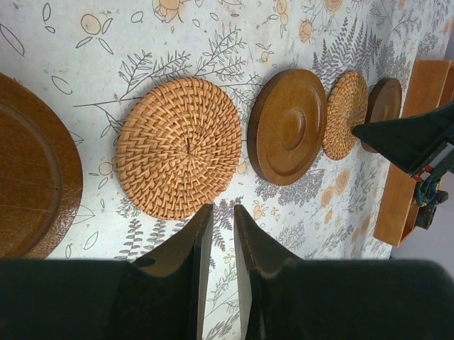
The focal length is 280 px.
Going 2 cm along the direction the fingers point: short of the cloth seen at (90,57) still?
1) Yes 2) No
1
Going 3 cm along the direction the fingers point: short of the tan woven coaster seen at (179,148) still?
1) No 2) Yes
2
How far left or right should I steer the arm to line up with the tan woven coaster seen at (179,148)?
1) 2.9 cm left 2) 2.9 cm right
1
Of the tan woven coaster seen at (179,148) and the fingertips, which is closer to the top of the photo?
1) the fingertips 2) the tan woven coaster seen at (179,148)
2
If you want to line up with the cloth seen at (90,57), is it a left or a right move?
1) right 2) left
2
